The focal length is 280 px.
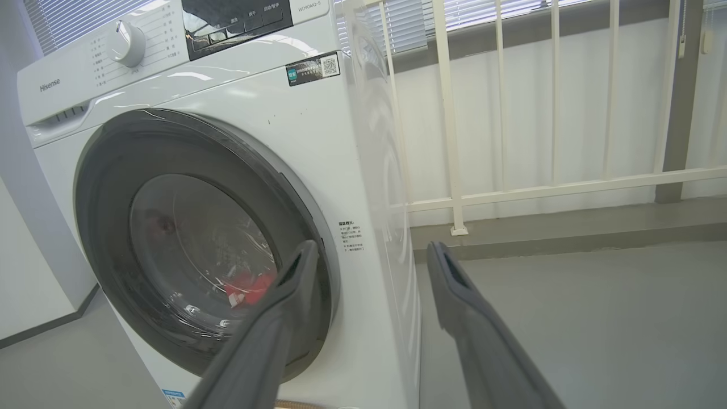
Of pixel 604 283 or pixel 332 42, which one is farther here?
pixel 604 283

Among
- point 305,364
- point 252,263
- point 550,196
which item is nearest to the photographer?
point 305,364

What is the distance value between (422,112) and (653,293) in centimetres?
107.0

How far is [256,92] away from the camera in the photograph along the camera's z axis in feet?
1.159

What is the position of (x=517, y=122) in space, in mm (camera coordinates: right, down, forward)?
(679, -450, 1210)

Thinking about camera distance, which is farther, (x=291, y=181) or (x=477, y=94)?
(x=477, y=94)

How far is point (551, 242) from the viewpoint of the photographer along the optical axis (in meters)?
1.125

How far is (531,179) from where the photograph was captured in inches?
49.88

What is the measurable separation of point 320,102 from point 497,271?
1.021 m

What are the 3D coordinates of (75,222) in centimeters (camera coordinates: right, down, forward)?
(-53.9, -0.4, 50.2)

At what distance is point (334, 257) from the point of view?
0.399m

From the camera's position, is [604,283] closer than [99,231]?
No

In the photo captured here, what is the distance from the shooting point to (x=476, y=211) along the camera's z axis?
1408 mm

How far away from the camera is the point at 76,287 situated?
1.529m

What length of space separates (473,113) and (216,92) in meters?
1.162

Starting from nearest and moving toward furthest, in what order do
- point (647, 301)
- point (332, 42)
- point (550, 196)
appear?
point (332, 42) → point (647, 301) → point (550, 196)

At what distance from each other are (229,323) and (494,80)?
132.3 cm

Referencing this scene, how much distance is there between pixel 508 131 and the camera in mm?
1228

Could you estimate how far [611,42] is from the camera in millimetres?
938

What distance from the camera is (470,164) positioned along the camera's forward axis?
1.311 metres

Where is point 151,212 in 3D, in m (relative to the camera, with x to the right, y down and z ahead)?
(-0.383, -0.024, 0.498)

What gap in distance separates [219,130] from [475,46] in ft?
4.039

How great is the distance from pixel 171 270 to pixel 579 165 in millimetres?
1524
